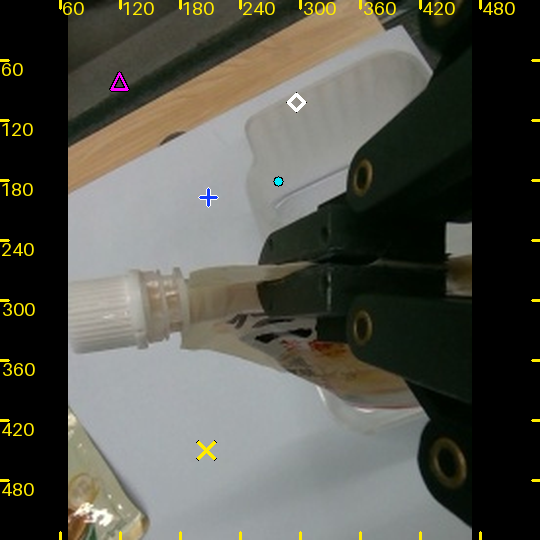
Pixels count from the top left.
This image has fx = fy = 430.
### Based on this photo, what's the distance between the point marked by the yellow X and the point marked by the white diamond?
10.9 inches.

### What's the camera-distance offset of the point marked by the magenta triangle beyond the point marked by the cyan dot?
43.0 inches.

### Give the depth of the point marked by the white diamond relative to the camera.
12.9 inches.

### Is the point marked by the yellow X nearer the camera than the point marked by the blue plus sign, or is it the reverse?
The point marked by the yellow X.

